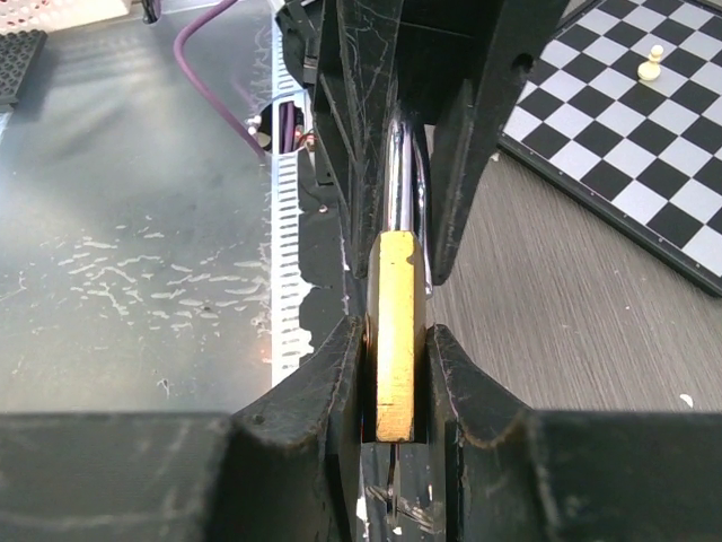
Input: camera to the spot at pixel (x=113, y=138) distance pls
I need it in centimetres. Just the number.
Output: 59.2
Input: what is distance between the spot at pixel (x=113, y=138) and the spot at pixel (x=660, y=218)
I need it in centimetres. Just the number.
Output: 58.8
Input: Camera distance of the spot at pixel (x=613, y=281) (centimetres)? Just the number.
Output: 40.1
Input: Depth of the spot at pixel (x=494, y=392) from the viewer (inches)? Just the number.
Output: 3.4
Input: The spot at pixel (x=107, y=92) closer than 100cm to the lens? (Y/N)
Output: Y
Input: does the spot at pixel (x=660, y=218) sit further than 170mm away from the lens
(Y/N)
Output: Y
